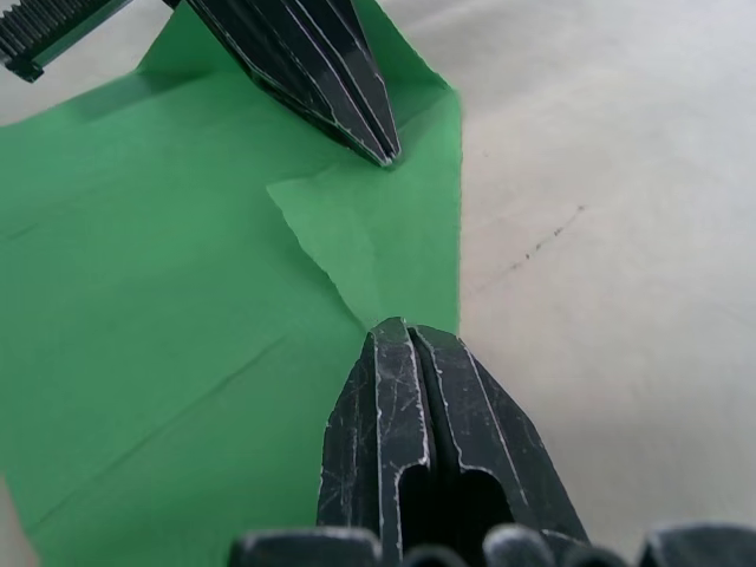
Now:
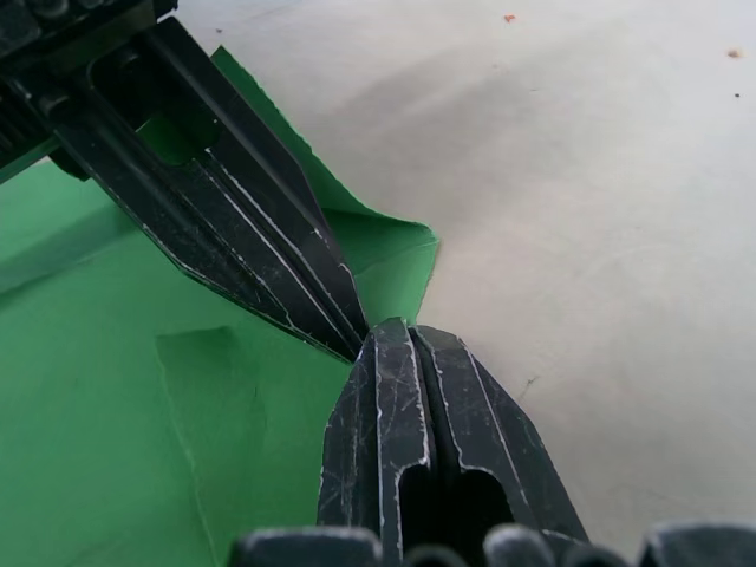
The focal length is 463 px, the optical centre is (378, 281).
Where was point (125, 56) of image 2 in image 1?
out of view
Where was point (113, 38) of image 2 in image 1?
out of view
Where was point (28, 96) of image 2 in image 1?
out of view
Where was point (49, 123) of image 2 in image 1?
out of view
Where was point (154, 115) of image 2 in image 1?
out of view
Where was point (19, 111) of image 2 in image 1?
out of view
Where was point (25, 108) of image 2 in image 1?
out of view
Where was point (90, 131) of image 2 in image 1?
out of view
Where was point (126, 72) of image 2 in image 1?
out of view
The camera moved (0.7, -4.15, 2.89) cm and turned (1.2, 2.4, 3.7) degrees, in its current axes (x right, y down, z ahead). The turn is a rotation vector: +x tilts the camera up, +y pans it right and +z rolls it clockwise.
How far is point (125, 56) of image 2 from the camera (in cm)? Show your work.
In image 1: out of view, so can't triangulate
Estimated depth ~ 9.1 cm
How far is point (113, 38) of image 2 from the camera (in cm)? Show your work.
In image 1: out of view, so can't triangulate
Estimated depth ~ 8.7 cm
